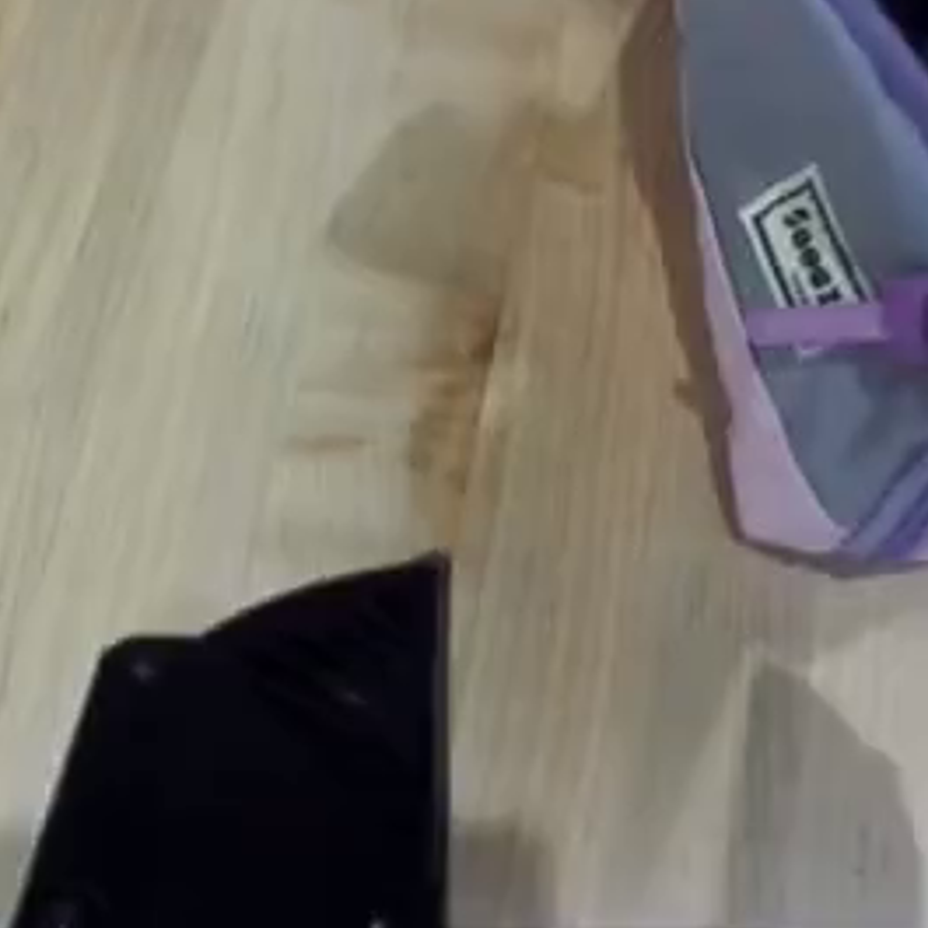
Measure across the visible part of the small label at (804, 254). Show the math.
Actual size ~ 3.0 cm
Endpoints: (774, 185), (827, 304)
Size in pixels = sqrt((827 - 774)**2 + (304 - 185)**2) = 130 px
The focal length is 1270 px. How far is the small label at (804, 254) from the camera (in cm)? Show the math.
Depth = focal length * actual size / size in pixels = 1270 * 3.0 / 130 = 29.3 cm
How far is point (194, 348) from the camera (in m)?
0.311
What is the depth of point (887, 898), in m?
0.297
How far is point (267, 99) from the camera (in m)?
0.335
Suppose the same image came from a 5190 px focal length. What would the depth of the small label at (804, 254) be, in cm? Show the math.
Depth = focal length * actual size / size in pixels = 5190 * 3.0 / 130 = 119.8 cm
